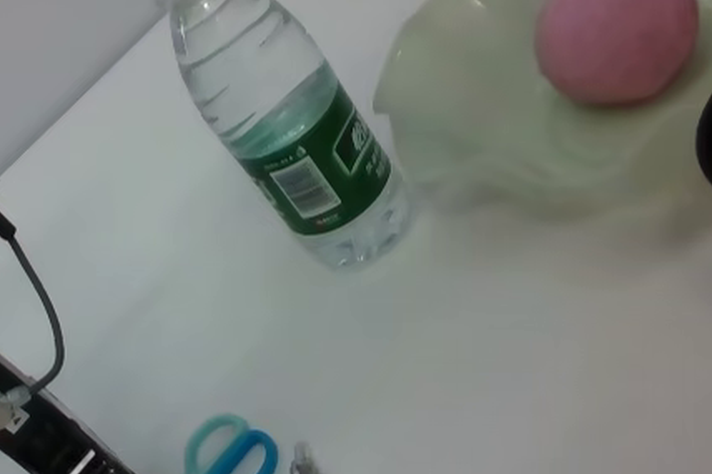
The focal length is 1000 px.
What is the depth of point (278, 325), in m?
0.50
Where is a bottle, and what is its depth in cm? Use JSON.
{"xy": [267, 92], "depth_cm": 43.5}
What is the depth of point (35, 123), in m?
0.85
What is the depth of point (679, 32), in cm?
42.3
